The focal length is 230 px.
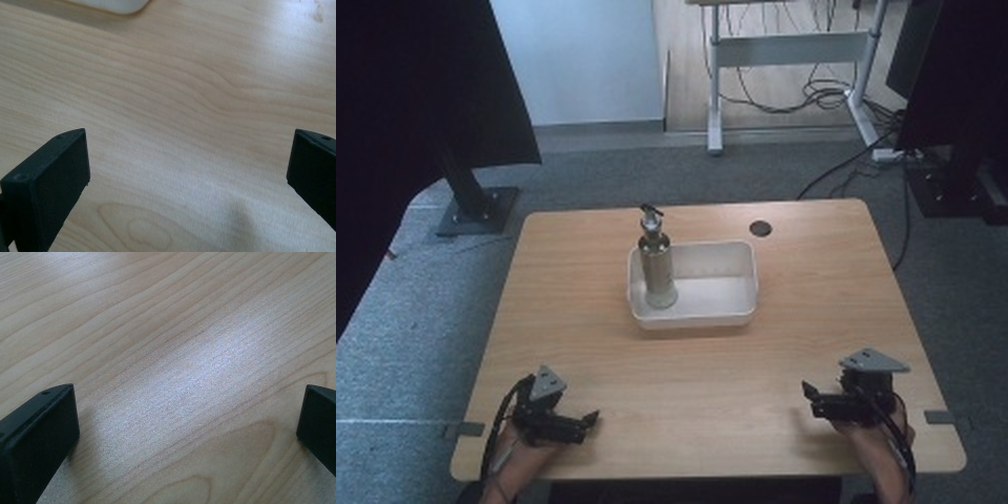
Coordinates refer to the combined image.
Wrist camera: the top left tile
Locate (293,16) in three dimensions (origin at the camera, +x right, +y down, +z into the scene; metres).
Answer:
(0.123, -0.108, 0.223)

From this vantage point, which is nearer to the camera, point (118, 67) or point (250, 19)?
point (118, 67)

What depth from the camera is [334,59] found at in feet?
0.621

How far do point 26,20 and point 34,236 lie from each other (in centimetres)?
23.8

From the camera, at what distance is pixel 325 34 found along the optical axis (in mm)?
207

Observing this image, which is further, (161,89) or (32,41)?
(32,41)

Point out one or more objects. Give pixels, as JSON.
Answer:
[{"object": "white tray", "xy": [113, 4]}]

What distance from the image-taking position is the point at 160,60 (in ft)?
0.628

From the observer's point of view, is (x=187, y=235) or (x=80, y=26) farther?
(x=80, y=26)

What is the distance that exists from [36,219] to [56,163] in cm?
1.7

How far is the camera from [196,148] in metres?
0.147

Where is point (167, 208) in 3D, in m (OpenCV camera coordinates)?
(0.000, 0.046, 0.128)

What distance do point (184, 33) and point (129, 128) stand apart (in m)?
0.111

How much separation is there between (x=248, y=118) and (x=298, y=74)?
0.064 metres

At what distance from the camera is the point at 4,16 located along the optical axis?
23.2 cm

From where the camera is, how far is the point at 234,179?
0.136 metres

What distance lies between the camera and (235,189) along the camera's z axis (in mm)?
133

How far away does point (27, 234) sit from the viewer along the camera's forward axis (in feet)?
0.202
